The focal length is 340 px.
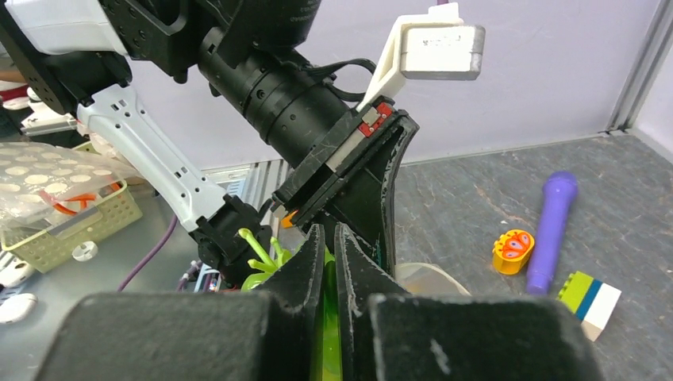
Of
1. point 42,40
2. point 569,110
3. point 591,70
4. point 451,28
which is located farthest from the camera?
point 569,110

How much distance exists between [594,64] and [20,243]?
108.7 cm

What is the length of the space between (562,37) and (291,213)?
25.99 inches

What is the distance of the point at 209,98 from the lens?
68.1 centimetres

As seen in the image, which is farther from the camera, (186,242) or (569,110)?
(569,110)

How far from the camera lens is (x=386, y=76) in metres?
0.185

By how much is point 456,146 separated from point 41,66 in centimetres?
72.0

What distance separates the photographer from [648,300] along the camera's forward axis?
427 mm

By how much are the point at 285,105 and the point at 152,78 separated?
0.569 metres

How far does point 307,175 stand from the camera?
0.206 meters

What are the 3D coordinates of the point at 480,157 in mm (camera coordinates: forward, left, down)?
(685, -292, -68)

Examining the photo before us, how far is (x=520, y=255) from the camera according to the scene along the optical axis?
46.7 centimetres

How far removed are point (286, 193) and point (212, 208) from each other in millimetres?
270

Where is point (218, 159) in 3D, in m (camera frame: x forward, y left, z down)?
(0.786, 0.267, -0.073)

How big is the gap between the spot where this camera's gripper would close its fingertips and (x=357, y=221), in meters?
0.082

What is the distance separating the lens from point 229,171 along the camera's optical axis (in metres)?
0.783

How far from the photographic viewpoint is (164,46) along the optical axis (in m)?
0.215

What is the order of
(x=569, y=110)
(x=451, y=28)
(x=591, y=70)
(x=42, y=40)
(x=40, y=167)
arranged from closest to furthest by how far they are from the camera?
1. (x=451, y=28)
2. (x=42, y=40)
3. (x=40, y=167)
4. (x=591, y=70)
5. (x=569, y=110)

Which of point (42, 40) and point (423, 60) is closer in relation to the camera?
point (423, 60)

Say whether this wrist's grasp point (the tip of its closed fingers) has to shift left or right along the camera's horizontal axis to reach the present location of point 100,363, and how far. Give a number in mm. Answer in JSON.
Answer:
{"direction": "left", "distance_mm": 19}

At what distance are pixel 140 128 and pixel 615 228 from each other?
0.677m

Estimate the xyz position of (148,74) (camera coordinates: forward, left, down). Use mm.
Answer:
(645, 352, -223)

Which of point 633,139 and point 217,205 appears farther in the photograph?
point 633,139

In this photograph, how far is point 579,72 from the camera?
26.08 inches

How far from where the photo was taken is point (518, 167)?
644mm

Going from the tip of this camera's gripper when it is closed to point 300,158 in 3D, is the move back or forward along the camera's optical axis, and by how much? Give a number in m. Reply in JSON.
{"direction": "forward", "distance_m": 0.068}

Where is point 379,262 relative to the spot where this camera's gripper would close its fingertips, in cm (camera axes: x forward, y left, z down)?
(8.4, -3.2, 3.1)
